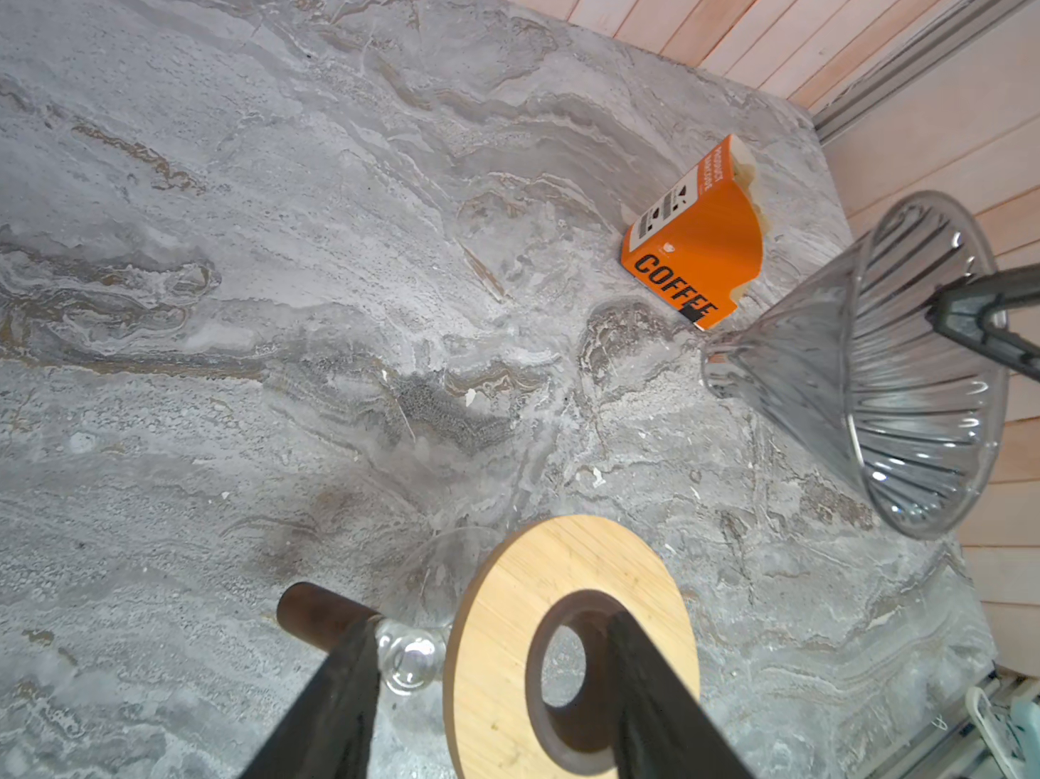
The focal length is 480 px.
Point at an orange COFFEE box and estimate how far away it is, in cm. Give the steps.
Pixel: (693, 254)
Edge pixels: (668, 190), (756, 278)
Span in pixels = √((756 − 668)² + (278 − 190)²) = 124 px
True span ≈ 10.1 cm
Depth = focal length × true span / span in pixels = 480 × 10.1 / 124 = 39.1 cm
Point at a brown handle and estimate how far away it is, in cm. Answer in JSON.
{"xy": [309, 612], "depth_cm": 21.5}
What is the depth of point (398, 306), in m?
0.338
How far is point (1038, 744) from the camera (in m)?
0.475
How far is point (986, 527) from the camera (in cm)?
59.4
